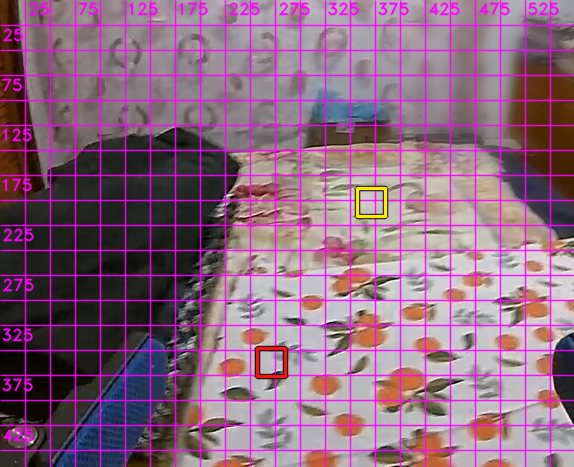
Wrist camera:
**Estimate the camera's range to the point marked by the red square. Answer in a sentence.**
It's roughly 36.2 cm from the lens.

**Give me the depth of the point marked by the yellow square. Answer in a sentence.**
Its depth is about 113.9 cm.

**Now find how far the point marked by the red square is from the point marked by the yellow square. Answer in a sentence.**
That's roughly 82.8 cm.

